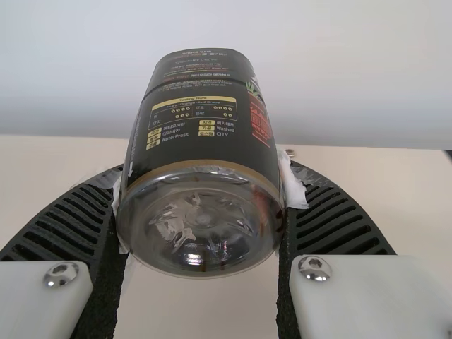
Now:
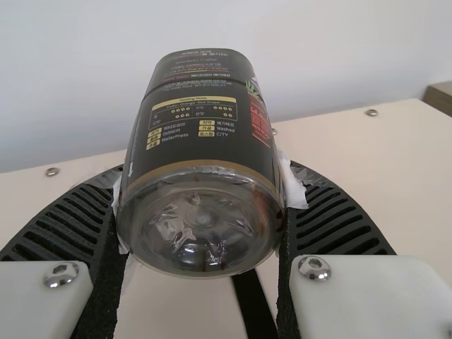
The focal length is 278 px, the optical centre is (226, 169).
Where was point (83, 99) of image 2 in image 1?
[324, 88]
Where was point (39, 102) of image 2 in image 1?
[282, 83]
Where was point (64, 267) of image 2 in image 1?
on the gripper
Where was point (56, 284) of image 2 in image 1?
on the gripper
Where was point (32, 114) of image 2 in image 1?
[270, 94]
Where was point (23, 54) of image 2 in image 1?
[292, 34]
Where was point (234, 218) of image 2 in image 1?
moved
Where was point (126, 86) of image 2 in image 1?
[373, 81]
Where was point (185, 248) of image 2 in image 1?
moved
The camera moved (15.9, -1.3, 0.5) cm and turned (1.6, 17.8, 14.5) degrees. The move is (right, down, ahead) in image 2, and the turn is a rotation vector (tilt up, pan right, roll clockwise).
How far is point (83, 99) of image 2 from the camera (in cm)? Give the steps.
Match in image 1: (324, 88)
Lens distortion: small
With the camera's turn undone = (324, 88) rotated by (-1.6, -17.8, -14.5) degrees = (214, 90)
Parallax in x = 214 - 83 = 131 px
Pixels from centre = 214 - 226 = -12 px
Depth = (focal length * move right - pixels from centre * move ahead) / parallax = (278 * 15.9 - (-12) * 0.5) / 131 = (4420.2 - (-6)) / 131 = 4426.2 / 131 = 33.8 cm
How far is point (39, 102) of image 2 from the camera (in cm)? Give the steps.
Match in image 1: (282, 83)
Lens distortion: small
With the camera's turn undone = (282, 83) rotated by (-1.6, -17.8, -14.5) degrees = (173, 91)
Parallax in x = 173 - 39 = 134 px
Pixels from centre = 173 - 226 = -53 px
Depth = (focal length * move right - pixels from centre * move ahead) / parallax = (278 * 15.9 - (-53) * 0.5) / 134 = (4420.2 - (-26.5)) / 134 = 4446.7 / 134 = 33.2 cm
